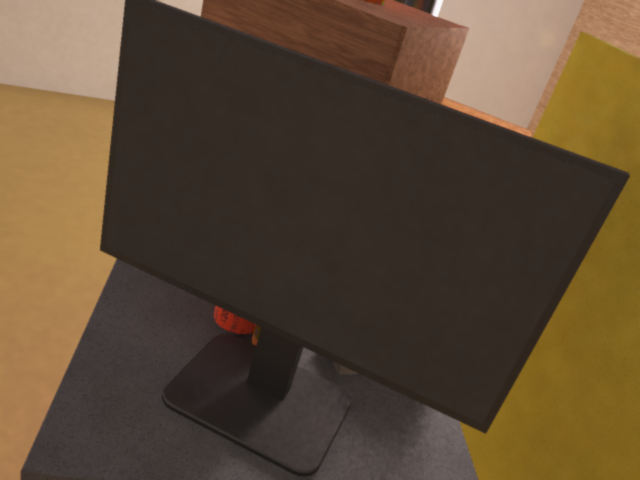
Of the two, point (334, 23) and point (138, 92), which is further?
point (334, 23)

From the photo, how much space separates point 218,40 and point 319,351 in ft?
1.23

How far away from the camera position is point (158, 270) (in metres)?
0.78

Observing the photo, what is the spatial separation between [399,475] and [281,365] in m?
0.20

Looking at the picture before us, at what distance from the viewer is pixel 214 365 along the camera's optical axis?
828 millimetres

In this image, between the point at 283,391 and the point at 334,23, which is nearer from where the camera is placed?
the point at 283,391

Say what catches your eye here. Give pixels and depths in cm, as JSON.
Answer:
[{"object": "monitor", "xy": [334, 230], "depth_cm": 66.6}]

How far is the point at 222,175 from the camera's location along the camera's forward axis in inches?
27.24

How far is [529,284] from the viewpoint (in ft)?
2.00

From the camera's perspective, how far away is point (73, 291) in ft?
7.01

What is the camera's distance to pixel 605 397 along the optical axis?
3.264ft

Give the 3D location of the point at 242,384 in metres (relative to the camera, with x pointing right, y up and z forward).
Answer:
(-0.104, -0.193, 0.811)

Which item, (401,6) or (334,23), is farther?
(401,6)

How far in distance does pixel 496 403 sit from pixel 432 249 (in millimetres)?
194

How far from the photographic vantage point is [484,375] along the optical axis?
2.190ft

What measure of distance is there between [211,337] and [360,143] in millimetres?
416

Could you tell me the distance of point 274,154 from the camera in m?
0.66

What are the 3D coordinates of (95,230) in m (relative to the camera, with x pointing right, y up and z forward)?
(-0.925, 0.039, 2.500)
